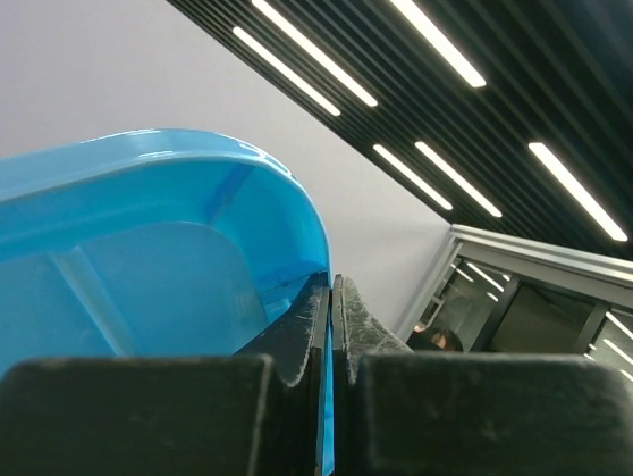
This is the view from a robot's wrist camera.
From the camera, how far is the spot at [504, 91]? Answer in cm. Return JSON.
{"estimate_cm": 232.1}
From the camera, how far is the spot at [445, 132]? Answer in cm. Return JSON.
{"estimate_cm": 312.0}
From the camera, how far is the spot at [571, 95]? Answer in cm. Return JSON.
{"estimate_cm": 204.8}
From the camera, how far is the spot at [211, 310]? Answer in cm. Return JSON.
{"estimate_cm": 15.8}
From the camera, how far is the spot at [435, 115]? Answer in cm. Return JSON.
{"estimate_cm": 298.0}
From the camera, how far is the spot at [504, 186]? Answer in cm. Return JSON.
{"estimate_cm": 336.5}
